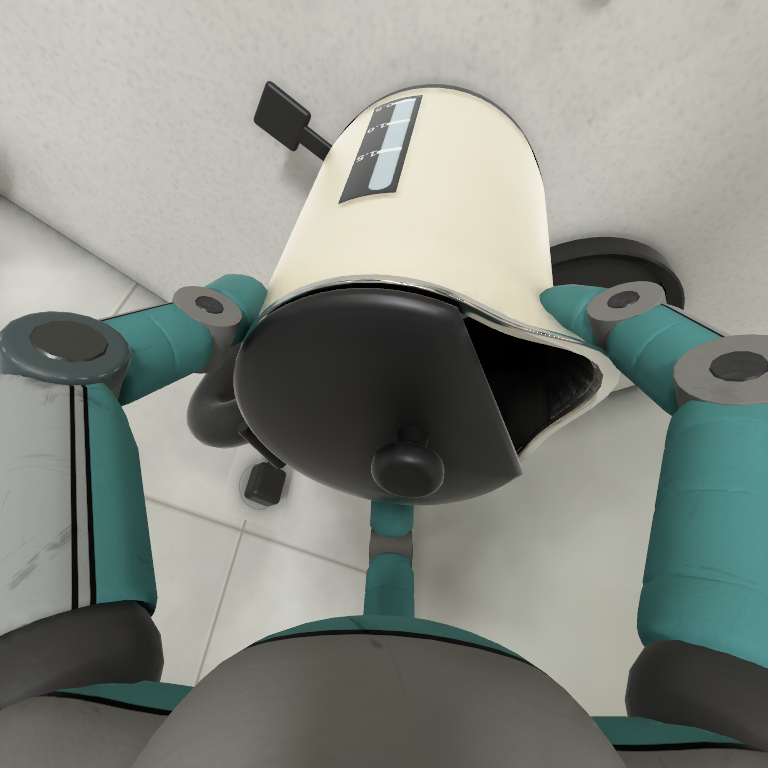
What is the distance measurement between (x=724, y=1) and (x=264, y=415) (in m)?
0.33

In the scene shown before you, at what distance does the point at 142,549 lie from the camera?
65 mm

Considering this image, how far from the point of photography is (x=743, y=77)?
237 mm

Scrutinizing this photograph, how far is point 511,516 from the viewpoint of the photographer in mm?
501

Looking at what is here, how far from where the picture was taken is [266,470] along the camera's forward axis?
0.42m

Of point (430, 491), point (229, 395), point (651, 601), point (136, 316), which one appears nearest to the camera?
point (651, 601)

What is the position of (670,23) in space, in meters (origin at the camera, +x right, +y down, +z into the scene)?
(0.162, -0.204, 0.221)

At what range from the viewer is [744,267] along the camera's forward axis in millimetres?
337

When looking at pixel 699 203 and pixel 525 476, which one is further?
pixel 525 476

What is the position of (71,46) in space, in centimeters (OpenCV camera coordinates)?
(-20.4, -22.0, 25.5)

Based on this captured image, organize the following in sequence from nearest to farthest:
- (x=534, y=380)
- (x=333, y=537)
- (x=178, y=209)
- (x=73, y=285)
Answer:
(x=534, y=380) < (x=178, y=209) < (x=73, y=285) < (x=333, y=537)

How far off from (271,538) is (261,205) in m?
0.34

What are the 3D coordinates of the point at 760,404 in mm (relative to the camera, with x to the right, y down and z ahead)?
(68, 4, 71)

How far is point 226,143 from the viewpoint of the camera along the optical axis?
11.57 inches

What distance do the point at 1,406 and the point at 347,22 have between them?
278mm

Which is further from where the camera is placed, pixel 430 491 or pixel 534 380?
pixel 534 380

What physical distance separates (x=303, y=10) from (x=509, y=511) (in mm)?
518

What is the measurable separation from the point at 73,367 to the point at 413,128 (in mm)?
172

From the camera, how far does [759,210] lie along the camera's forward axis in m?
0.30

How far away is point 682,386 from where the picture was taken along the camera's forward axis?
8.1 cm

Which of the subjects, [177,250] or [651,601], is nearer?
[651,601]

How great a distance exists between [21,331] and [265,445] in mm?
102

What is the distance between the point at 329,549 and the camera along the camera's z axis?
0.48 metres
